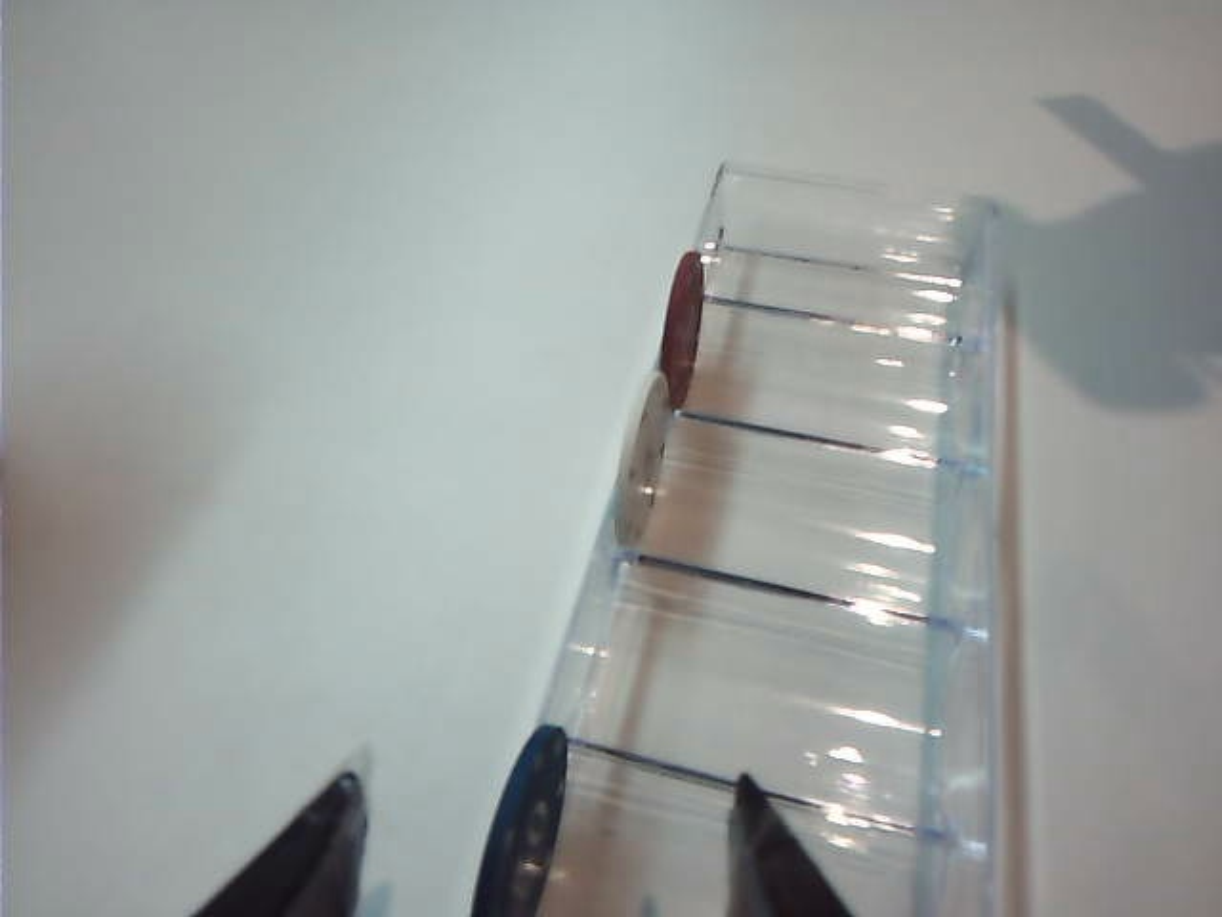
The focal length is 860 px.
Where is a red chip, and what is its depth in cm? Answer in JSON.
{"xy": [680, 335], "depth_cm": 19.9}
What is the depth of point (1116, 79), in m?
0.31
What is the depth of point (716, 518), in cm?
20.1
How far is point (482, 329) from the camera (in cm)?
24.0
